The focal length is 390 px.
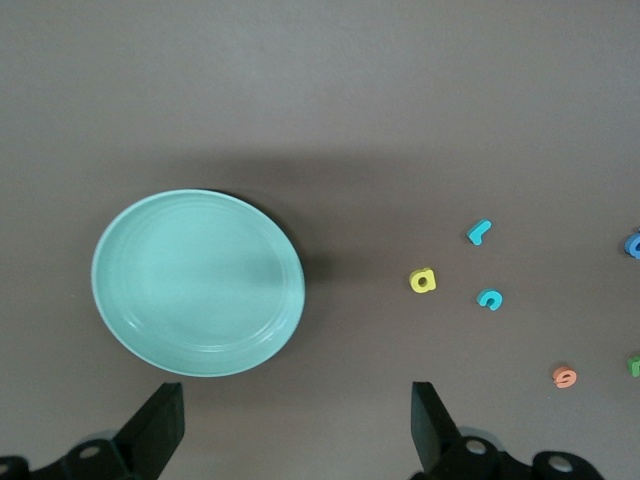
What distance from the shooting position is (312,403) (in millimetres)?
454

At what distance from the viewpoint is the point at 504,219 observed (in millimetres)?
393

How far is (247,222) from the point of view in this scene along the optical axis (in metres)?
0.368

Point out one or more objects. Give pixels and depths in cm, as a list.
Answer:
- green plate (197, 281): 38.8 cm

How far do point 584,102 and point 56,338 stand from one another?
0.572 meters

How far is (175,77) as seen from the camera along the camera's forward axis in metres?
0.326

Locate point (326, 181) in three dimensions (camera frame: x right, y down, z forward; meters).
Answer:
(0.003, -0.059, 0.367)

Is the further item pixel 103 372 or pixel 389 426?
pixel 389 426

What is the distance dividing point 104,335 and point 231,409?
16.2 centimetres

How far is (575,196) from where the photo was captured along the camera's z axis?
390 millimetres

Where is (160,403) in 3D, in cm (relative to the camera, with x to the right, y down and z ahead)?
(-5.6, 5.4, 13.1)

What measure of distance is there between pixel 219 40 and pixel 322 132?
4.47 inches

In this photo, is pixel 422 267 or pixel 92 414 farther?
pixel 92 414

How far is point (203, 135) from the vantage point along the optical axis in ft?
1.129

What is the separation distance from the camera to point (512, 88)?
0.349 metres

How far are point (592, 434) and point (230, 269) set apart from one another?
513 millimetres

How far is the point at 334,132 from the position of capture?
352 mm
